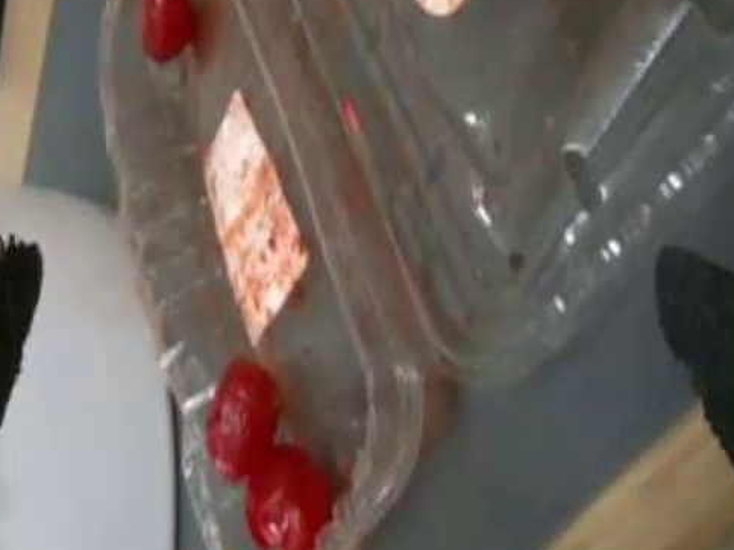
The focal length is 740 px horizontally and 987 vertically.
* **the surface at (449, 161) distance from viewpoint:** 18.5 cm.
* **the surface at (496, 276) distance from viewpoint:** 17.5 cm.
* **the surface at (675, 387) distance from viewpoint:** 14.3 cm.
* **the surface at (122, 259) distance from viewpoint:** 32.1 cm.
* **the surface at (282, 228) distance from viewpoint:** 23.2 cm.
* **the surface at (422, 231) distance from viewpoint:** 19.3 cm.
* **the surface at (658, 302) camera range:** 13.1 cm.
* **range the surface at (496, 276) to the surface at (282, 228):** 8.1 cm.
